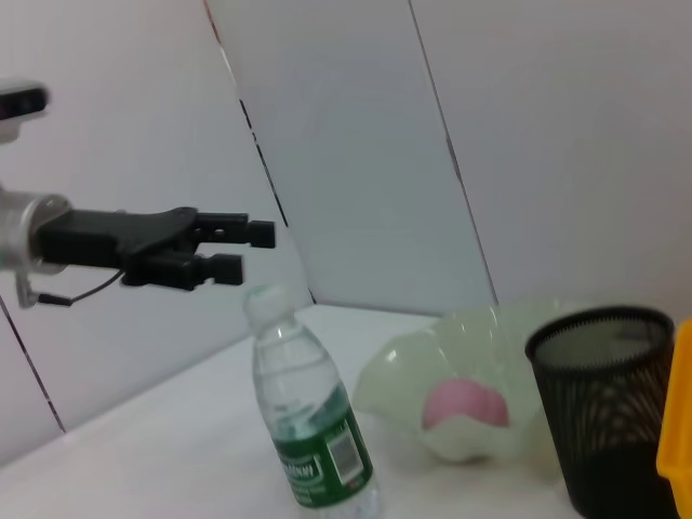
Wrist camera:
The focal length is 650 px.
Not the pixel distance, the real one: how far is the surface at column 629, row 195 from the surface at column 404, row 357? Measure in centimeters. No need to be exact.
About 24 centimeters.

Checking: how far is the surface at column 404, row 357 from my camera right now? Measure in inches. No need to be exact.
About 24 inches.

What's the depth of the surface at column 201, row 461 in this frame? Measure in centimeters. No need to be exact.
About 65 centimeters.

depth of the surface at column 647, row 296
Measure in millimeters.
About 571 millimeters.

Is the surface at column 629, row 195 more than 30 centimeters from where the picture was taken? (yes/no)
Yes.

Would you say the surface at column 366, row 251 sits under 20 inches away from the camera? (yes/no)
No.

